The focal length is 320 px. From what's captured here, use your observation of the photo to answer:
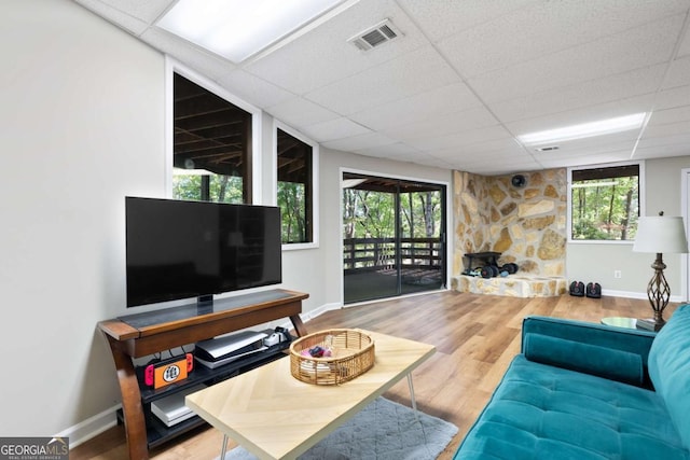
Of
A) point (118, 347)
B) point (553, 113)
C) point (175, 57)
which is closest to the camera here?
point (118, 347)

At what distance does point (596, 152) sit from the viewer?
4621 millimetres

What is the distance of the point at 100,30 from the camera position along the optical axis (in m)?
1.80

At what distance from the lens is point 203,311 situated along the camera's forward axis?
6.52 ft

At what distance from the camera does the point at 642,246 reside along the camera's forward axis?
7.24ft

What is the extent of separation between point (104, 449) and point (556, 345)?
8.04ft

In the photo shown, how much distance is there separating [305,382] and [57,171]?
1636 mm

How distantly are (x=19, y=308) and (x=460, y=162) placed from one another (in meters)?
5.33

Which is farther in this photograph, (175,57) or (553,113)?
(553,113)

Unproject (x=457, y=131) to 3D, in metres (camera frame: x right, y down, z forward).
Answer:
(1.30, -1.13, 3.65)

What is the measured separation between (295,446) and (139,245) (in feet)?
4.69

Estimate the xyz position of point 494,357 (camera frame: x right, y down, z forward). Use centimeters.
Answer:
(135, 115, 285)

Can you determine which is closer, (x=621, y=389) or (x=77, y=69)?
(x=621, y=389)

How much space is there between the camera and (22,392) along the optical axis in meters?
1.48

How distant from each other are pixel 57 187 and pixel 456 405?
2619 mm

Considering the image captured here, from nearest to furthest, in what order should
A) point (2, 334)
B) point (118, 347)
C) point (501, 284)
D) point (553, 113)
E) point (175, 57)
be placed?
point (2, 334)
point (118, 347)
point (175, 57)
point (553, 113)
point (501, 284)

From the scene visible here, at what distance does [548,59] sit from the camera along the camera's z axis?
2088 mm

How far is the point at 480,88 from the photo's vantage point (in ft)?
8.28

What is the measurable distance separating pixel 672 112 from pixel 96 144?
4.70m

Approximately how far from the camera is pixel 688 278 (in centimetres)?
475

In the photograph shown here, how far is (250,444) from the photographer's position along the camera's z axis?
3.52 ft

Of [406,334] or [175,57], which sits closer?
[175,57]

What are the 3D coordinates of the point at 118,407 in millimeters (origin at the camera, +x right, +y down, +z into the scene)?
(-1342, 1052, 1870)
